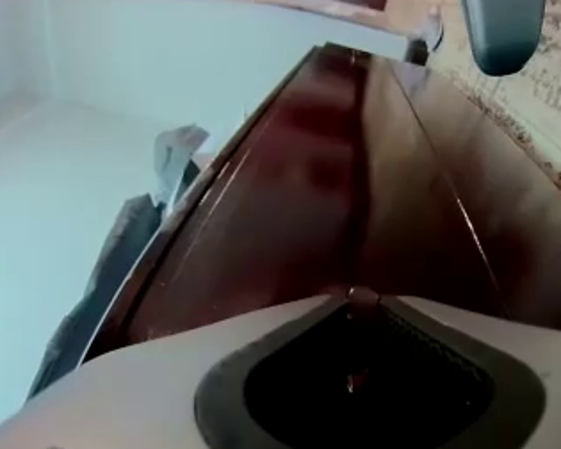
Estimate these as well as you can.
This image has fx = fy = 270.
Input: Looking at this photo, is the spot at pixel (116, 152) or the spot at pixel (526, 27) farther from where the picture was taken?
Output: spot at pixel (116, 152)
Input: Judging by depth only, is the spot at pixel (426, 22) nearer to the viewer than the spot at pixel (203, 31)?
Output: Yes.
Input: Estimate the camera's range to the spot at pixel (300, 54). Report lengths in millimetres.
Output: 1045
